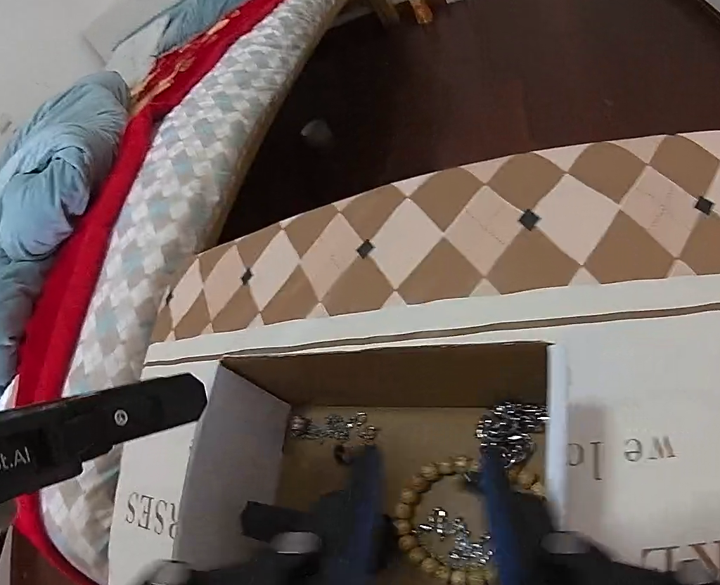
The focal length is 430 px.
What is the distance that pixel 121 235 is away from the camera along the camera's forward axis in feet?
1.81

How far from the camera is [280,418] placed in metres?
0.27

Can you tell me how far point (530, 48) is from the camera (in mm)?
1168

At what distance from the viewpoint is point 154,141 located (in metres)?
0.68

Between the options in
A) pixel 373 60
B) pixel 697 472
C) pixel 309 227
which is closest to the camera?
pixel 697 472

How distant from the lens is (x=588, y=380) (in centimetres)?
19.6

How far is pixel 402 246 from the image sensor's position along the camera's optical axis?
1.000ft

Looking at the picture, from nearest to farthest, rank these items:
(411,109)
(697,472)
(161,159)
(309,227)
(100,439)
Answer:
(100,439) → (697,472) → (309,227) → (161,159) → (411,109)

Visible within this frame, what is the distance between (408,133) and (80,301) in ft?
3.12

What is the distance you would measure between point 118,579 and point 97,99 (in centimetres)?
100.5

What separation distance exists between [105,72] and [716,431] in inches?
63.49

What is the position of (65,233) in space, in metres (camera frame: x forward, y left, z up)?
(0.646, 0.533, 0.123)

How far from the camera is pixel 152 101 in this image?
3.174ft

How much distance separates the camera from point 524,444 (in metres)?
0.19

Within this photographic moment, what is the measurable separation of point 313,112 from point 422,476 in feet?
5.01

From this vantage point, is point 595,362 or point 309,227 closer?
point 595,362

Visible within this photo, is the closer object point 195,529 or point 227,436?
point 195,529

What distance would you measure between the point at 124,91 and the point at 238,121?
751 mm

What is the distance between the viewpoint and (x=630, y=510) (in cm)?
15.2

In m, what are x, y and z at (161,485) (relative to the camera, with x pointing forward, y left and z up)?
(0.307, 0.171, -0.150)

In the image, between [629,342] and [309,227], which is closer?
[629,342]

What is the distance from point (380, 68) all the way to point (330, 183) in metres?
0.63

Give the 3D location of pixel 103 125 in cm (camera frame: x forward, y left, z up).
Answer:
(72.2, 52.7, 34.9)
